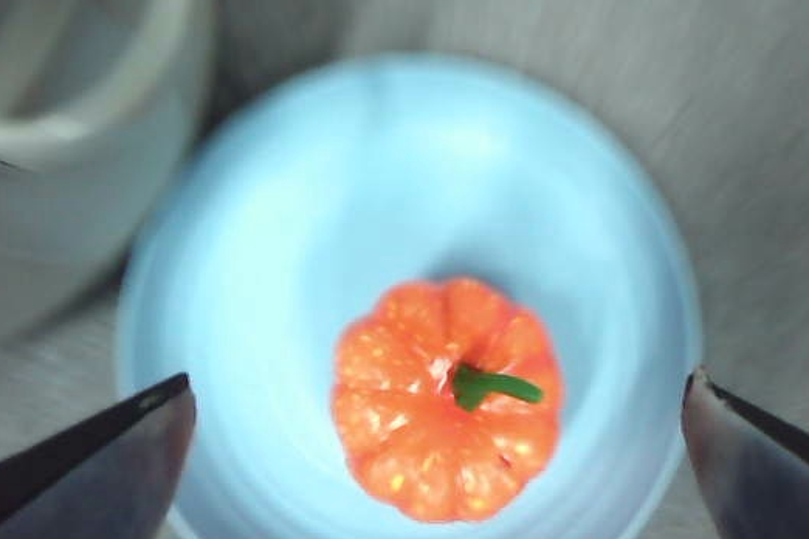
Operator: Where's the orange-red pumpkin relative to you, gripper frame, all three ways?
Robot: Right 1 mm, down 42 mm, forward 65 mm
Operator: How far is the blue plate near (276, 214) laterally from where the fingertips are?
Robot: Left 65 mm
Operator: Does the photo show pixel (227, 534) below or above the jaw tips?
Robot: Below
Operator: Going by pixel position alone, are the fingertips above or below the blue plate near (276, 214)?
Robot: Below
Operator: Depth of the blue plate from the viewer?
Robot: Approximately 275 mm
